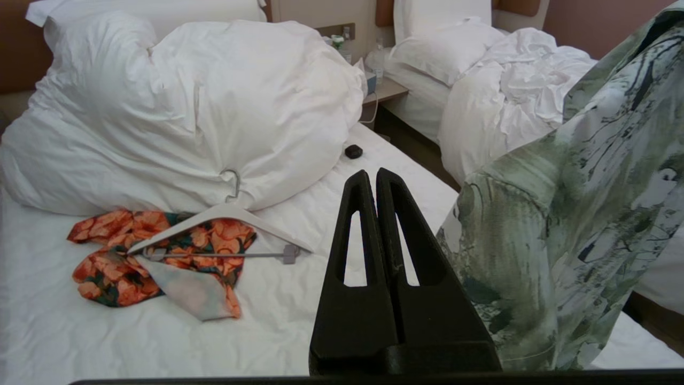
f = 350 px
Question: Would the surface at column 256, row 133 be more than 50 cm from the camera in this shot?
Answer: Yep

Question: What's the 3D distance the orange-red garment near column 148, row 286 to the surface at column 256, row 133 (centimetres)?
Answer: ~45 cm

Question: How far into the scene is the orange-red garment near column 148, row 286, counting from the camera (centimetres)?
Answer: ~77 cm

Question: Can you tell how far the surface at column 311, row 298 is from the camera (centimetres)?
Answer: ~78 cm

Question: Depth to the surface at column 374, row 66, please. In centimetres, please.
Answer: ~190 cm

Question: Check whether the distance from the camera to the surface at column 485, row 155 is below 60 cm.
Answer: Nope

